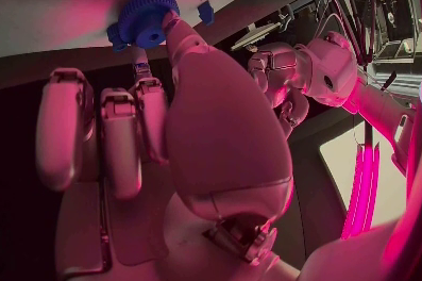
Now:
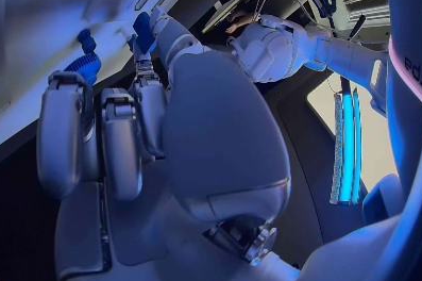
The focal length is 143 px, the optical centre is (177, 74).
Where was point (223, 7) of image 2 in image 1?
[256, 31]
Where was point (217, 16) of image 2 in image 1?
[248, 38]
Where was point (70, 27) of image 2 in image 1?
out of view
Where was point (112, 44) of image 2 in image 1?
out of view
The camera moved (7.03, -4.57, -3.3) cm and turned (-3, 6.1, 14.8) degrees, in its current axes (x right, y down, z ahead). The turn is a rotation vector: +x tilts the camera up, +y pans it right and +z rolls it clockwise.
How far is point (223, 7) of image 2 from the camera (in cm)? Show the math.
Match in image 1: (256, 31)
Lens distortion: too large to triangulate
Estimated depth ≈ 140.2 cm
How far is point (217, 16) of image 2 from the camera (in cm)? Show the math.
Match in image 1: (248, 38)
Lens distortion: too large to triangulate
Estimated depth ≈ 145.2 cm
